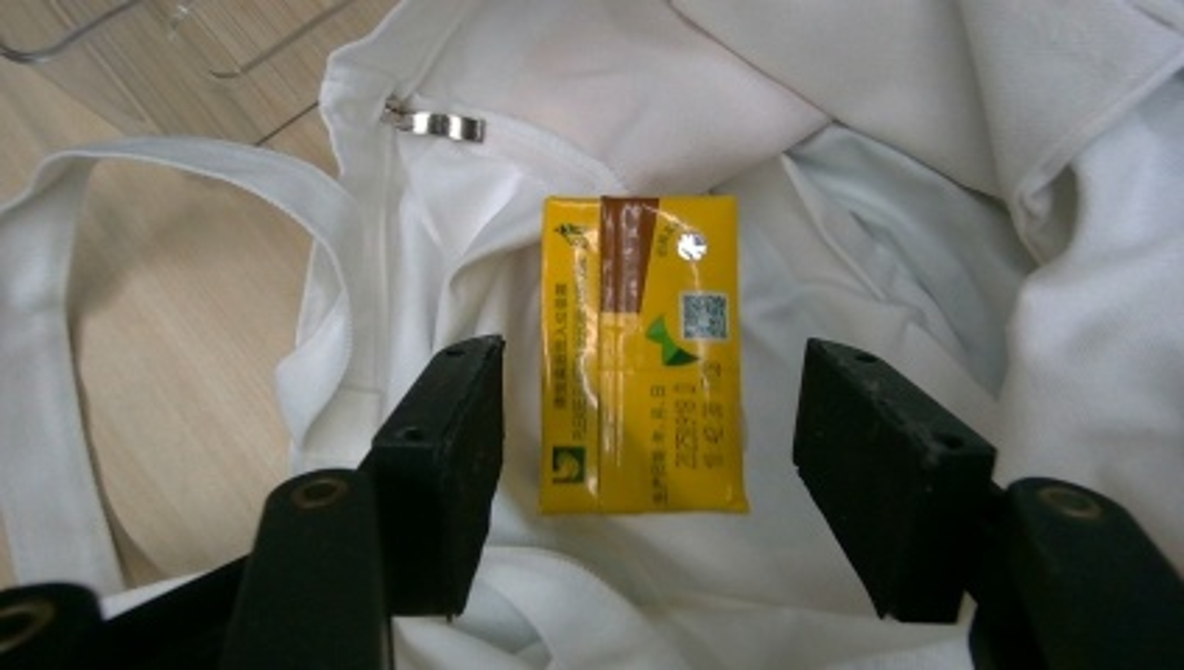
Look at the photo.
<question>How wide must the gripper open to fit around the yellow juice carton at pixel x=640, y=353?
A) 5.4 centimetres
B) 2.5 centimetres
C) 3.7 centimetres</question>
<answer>C) 3.7 centimetres</answer>
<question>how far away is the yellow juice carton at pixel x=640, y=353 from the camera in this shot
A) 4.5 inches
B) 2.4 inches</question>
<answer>A) 4.5 inches</answer>
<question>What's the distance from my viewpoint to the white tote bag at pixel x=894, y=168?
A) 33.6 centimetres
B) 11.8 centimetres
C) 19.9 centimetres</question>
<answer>C) 19.9 centimetres</answer>
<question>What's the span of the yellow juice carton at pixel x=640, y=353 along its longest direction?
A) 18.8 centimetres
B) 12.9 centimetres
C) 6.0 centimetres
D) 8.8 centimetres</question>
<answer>C) 6.0 centimetres</answer>
